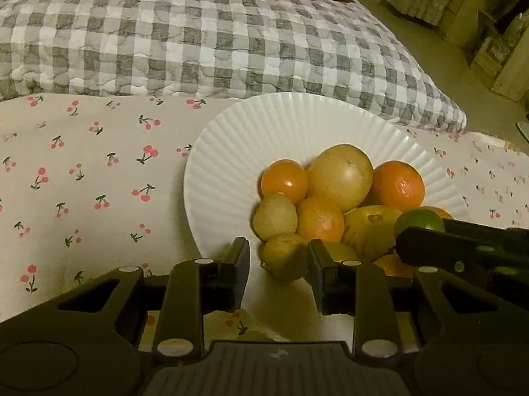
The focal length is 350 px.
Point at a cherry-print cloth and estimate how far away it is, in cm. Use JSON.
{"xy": [39, 194], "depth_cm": 20.3}
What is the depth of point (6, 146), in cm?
21.6
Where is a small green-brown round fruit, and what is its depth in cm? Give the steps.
Position in the image: (274, 217)
Endpoints: (252, 222), (295, 209)
Size in the image = sqrt((295 - 252)^2 + (222 - 209)^2) = 45 px
Real size ≈ 2.6 cm
Distance from the camera = focal length * real size / size in the image = 350 * 2.6 / 45 = 20.2 cm
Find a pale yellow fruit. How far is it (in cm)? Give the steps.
Position in the image: (341, 173)
Endpoints: (312, 162), (369, 189)
Size in the image = sqrt((369 - 312)^2 + (189 - 162)^2) = 63 px
Real size ≈ 4.3 cm
Distance from the camera = focal length * real size / size in the image = 350 * 4.3 / 63 = 23.9 cm
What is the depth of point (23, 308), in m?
0.150
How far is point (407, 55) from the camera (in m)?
0.401
